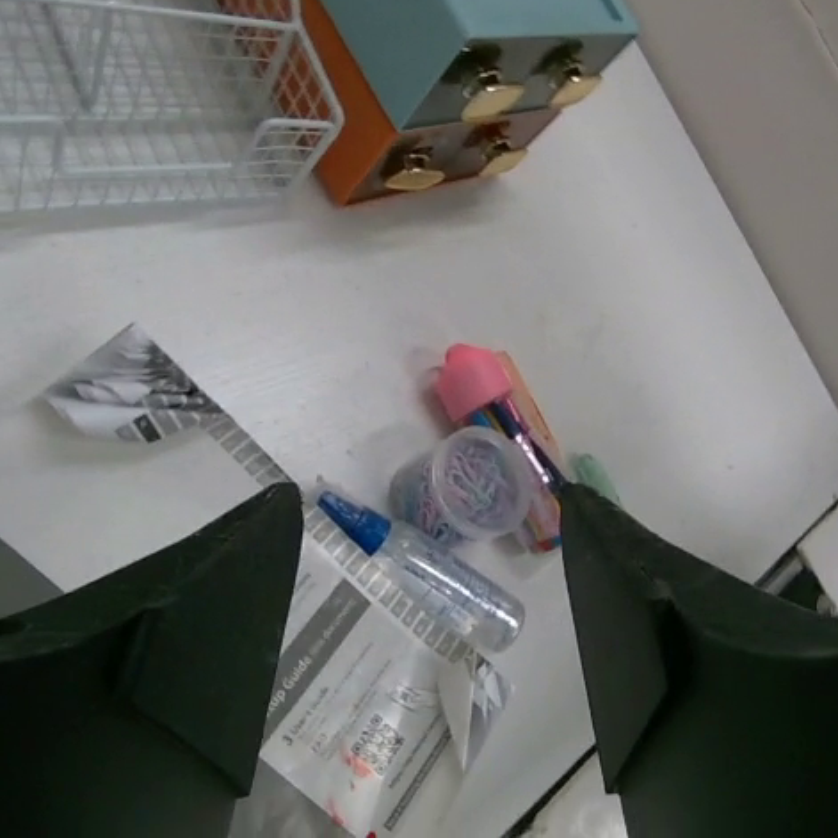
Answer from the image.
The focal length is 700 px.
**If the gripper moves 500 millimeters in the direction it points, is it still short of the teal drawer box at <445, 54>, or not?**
No.

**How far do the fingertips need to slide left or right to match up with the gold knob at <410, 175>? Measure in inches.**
Left by 0.8 inches.

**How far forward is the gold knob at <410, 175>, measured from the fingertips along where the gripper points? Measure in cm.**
30.6 centimeters.

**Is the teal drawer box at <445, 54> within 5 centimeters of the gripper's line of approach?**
Yes.

